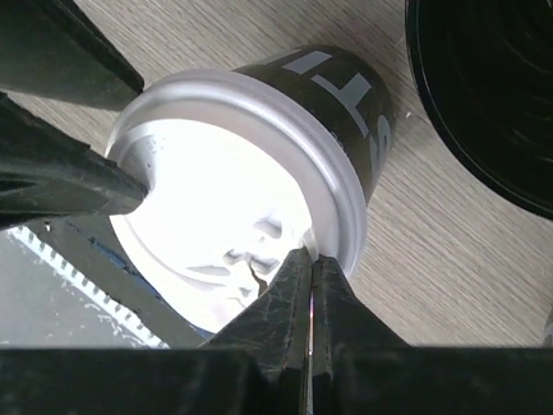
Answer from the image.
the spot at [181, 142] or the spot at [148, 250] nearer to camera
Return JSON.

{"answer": "spot at [181, 142]"}

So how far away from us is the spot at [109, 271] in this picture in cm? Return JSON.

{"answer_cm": 38.5}

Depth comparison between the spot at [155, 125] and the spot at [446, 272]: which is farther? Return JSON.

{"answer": "spot at [446, 272]"}

